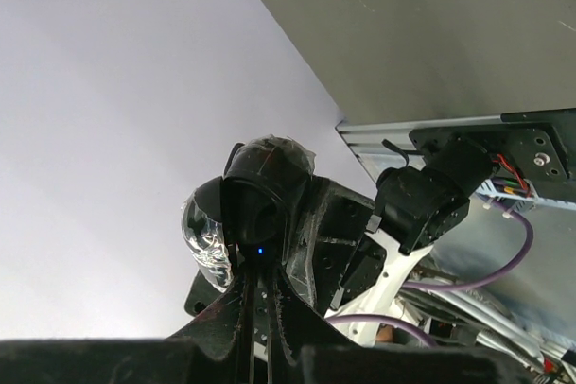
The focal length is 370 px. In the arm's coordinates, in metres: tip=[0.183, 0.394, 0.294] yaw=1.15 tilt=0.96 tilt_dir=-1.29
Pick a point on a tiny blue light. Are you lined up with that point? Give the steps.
Tiny blue light: at (259, 250)
Where the gripper would land, going straight down: (267, 265)
Gap right in the image ≈ -0.006 m
Gap up in the image ≈ 0.003 m
Image right, in the arm's axes = (cos(yaw), sin(yaw)) = (cos(1.15), sin(1.15)) = (0.408, 0.913)
Image up, in the arm's axes = (-sin(yaw), cos(yaw)) = (-0.913, 0.408)
Move = gap right · image right + gap up · image up = -0.006 · (0.408, 0.913) + 0.003 · (-0.913, 0.408) = (-0.005, -0.004) m
Goal = tip + move = (0.183, 0.394) + (-0.005, -0.004) = (0.178, 0.390) m
Length of the move = √((-0.005)² + (-0.004)²) = 0.006 m
Lined up (within 0.02 m)? 0.006 < 0.02, so yes
